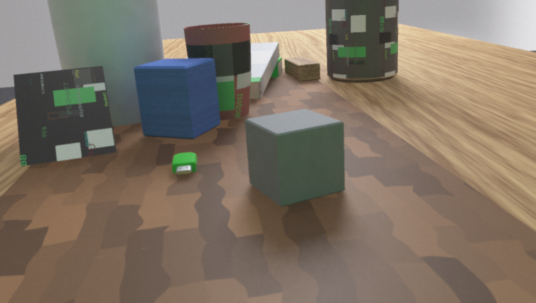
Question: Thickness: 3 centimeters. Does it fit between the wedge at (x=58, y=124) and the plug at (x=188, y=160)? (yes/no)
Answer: yes

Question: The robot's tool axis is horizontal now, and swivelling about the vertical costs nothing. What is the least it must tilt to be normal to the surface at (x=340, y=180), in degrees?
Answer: 0

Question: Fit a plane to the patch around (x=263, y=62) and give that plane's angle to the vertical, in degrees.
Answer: 81

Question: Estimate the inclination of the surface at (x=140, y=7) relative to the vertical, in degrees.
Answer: 0

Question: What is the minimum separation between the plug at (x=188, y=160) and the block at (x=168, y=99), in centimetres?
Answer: 4

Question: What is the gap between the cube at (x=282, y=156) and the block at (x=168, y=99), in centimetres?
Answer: 10

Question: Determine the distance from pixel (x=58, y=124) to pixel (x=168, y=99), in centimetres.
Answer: 7

